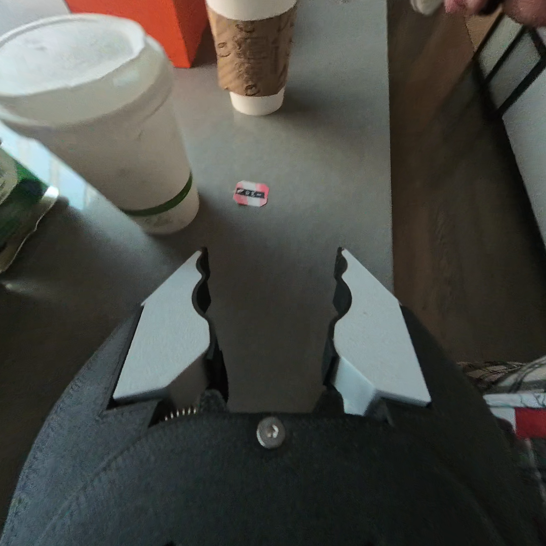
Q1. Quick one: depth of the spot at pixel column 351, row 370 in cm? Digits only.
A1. 6.5

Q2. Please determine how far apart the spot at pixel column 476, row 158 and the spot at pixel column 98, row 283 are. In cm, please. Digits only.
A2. 243.5

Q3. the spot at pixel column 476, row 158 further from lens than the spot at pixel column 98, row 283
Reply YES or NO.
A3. YES

